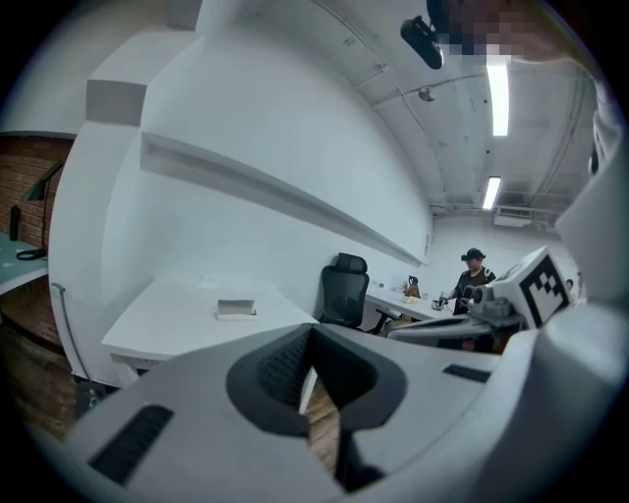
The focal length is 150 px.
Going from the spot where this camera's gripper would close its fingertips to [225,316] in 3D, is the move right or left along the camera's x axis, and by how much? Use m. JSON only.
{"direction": "left", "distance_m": 0.358}

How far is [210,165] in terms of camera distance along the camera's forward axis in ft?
2.303

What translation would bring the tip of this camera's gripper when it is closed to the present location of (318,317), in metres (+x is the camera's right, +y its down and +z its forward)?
(0.031, 0.601, 1.270)

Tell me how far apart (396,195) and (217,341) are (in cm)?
243.5

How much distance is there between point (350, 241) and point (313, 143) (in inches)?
39.34

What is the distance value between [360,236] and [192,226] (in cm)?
156.2

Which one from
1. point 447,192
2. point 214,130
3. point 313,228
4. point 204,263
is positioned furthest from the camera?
point 447,192

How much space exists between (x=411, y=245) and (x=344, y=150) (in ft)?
7.448

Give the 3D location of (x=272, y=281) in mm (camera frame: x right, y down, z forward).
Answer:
(-307, 221, 1045)

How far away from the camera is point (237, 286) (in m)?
0.887

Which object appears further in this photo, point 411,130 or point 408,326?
point 411,130

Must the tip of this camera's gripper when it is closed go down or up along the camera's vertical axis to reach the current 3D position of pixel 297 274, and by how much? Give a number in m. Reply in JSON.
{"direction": "down", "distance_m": 0.135}

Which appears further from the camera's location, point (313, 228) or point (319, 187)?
point (313, 228)

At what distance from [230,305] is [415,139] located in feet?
10.361

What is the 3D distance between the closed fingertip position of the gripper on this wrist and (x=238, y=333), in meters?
0.494

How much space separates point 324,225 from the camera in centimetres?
130.9

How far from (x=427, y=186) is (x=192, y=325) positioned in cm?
446.2

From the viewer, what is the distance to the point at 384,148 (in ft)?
5.521

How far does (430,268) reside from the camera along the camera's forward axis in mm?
4053

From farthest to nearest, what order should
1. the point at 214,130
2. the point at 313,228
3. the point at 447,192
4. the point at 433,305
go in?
1. the point at 447,192
2. the point at 433,305
3. the point at 313,228
4. the point at 214,130

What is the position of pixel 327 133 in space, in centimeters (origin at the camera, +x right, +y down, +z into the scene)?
(10.6, -98.1, 103.4)

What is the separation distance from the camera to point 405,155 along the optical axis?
7.309ft

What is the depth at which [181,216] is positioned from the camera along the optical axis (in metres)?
0.646

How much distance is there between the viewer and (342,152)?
1160 mm

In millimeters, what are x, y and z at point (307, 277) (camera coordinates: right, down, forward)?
(-67, 224, 1242)

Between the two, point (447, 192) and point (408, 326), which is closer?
point (408, 326)

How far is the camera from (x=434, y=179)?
2.595 meters
